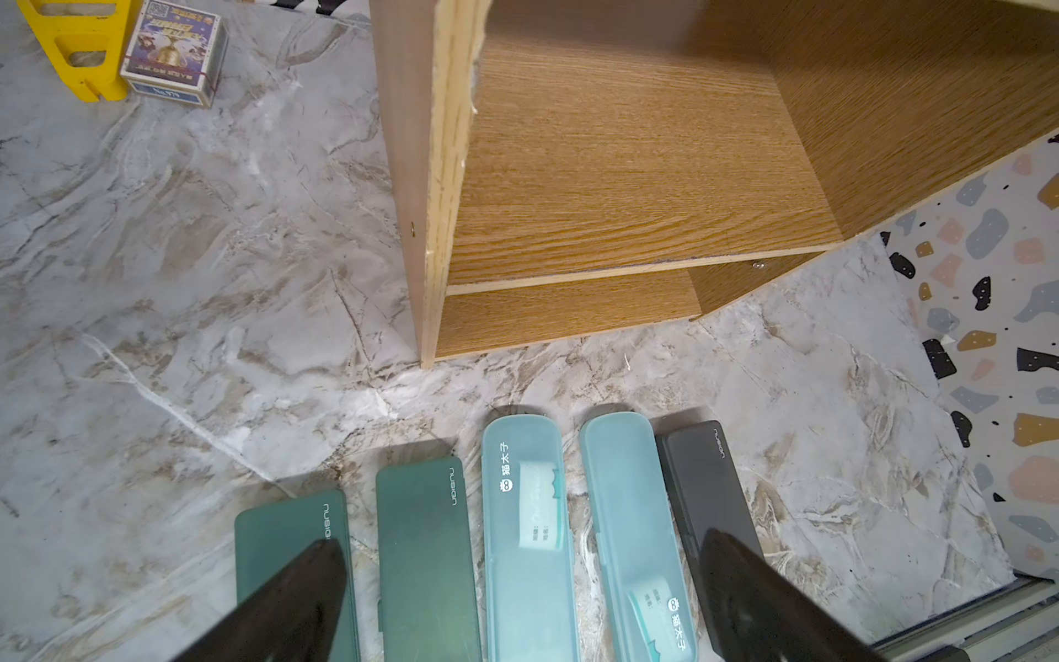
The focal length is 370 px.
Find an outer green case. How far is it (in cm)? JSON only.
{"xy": [428, 605], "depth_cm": 27.4}
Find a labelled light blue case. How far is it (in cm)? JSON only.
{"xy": [531, 612], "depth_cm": 29.8}
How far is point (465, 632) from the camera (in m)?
0.277
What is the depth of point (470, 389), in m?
0.350
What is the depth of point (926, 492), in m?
0.460
